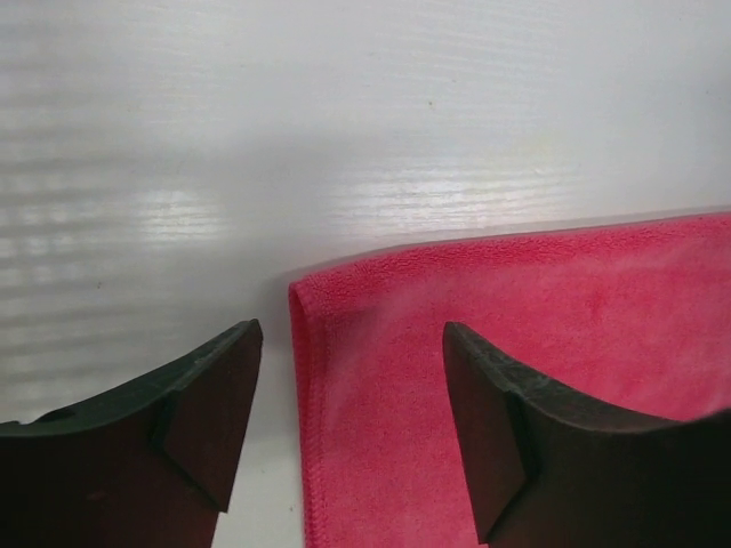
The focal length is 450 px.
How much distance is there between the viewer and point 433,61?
179 mm

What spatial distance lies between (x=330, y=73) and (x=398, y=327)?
0.341ft

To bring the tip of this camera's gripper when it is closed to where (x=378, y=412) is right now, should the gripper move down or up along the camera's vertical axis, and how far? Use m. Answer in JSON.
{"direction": "down", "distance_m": 0.041}

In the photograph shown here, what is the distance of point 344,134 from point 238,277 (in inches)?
2.75

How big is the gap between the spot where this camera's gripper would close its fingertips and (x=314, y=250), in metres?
0.044

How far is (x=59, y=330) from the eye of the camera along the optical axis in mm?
160

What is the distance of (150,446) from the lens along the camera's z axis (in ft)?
0.266

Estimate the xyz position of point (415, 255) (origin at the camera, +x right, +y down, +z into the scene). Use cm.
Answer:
(2.0, -1.1, 18.8)

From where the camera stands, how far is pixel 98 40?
0.149 m

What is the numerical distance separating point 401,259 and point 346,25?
0.304ft

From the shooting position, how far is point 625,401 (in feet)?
0.756

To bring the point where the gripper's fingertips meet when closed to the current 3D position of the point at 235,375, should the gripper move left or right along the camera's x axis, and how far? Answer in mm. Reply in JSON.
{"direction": "left", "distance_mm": 33}

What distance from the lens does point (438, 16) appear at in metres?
0.176

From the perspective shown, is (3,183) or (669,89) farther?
(669,89)

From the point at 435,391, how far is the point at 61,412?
0.489 ft

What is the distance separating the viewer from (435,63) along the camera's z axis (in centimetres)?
17.9

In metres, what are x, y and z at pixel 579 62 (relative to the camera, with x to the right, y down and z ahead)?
(0.093, -0.097, 0.196)

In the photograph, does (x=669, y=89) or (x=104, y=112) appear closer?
(x=104, y=112)

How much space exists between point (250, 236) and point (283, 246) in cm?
1.3

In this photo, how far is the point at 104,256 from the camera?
160 millimetres

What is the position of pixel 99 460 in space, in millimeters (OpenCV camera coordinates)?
(-40, 27, 66)

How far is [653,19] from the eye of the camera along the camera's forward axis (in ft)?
0.661

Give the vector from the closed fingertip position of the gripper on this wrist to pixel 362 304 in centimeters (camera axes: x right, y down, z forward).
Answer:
(0.3, -0.6, 3.4)

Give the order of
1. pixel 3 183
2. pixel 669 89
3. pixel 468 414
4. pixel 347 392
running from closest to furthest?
pixel 468 414 → pixel 3 183 → pixel 347 392 → pixel 669 89

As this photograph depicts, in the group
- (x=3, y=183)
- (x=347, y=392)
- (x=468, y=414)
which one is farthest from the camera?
(x=347, y=392)

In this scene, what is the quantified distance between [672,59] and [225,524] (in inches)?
11.46

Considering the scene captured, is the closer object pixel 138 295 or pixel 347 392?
pixel 138 295
